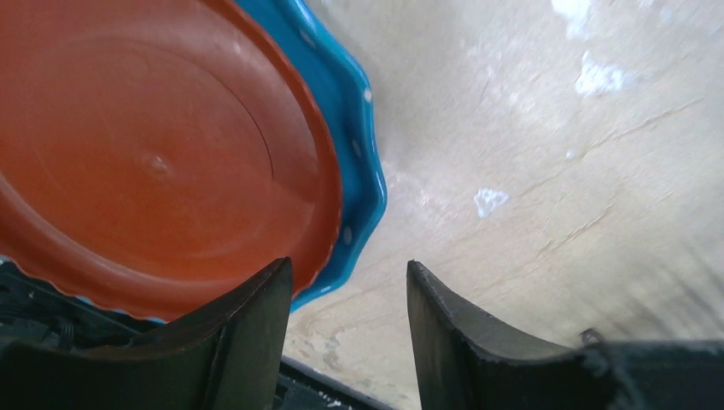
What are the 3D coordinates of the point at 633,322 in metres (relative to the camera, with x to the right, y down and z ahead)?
(0.170, 0.074, 0.233)

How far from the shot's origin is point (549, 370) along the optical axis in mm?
41

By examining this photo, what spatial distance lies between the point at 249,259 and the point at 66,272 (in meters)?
0.09

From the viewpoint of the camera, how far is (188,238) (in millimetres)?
189

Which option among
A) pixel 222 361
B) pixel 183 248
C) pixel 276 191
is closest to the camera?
pixel 222 361

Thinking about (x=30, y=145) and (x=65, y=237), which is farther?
(x=65, y=237)

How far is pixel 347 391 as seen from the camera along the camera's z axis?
28.7 centimetres

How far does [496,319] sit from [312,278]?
10.7cm

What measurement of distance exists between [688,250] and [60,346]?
0.39 meters

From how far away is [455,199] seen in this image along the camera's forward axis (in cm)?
18.5

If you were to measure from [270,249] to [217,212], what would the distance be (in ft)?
0.10

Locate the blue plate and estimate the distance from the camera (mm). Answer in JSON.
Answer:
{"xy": [358, 127], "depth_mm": 139}

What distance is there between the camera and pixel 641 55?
14.5 centimetres

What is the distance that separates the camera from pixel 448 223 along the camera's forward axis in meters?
0.19

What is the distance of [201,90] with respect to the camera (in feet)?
0.48

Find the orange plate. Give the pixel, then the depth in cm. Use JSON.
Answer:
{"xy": [154, 162], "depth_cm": 16.6}

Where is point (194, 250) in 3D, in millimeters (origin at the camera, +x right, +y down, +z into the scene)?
(-91, 23, 193)

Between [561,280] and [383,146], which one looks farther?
[561,280]

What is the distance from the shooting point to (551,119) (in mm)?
161
